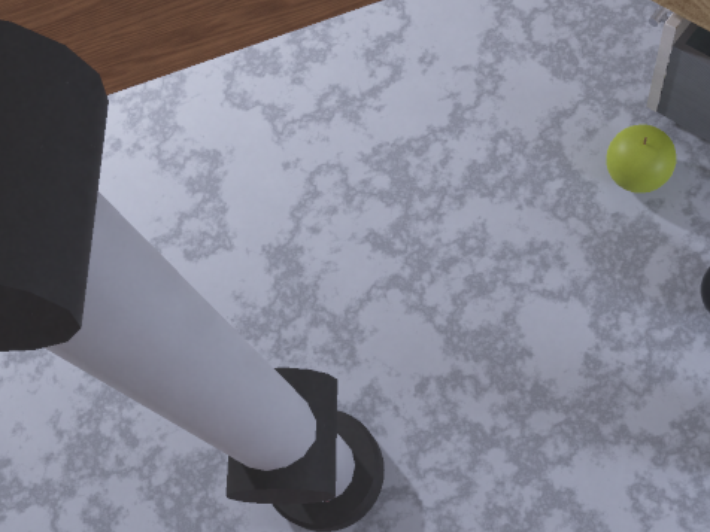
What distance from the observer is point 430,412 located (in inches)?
35.54

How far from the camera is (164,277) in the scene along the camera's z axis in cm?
42.9

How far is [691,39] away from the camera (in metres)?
0.863

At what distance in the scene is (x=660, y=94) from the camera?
0.927m

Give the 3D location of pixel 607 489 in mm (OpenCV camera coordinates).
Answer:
(233, 206, 846)

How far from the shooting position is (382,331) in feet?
3.090

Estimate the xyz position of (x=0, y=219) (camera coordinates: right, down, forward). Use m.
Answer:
(-0.110, -0.014, 0.300)

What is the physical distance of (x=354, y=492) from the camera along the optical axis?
853mm

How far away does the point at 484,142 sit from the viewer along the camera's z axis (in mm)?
1001

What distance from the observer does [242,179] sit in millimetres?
1035

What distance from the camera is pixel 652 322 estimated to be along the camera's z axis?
89.6 cm
